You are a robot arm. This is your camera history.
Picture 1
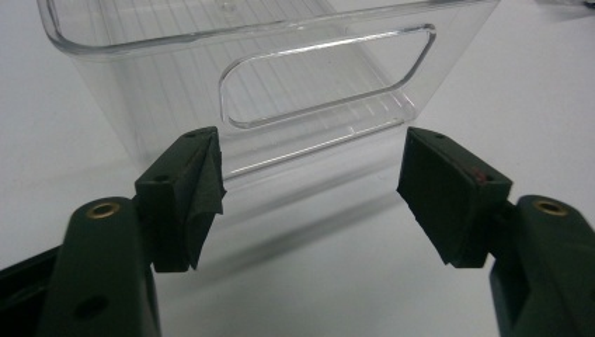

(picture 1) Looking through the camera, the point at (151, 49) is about 7 cm away.
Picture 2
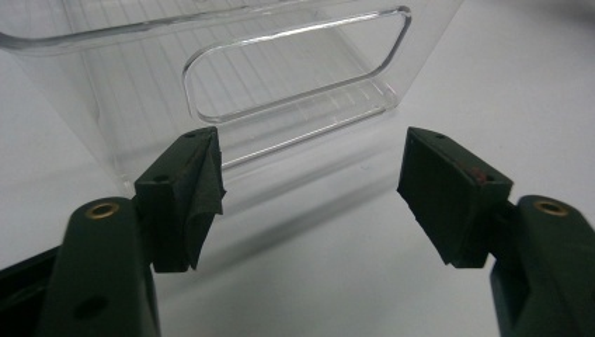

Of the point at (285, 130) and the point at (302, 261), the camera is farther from the point at (285, 130).
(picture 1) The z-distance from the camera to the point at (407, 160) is 10 cm.
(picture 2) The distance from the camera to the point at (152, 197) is 7 cm.
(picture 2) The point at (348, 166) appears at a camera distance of 16 cm.
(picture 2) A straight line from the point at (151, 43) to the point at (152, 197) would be 14 cm long.
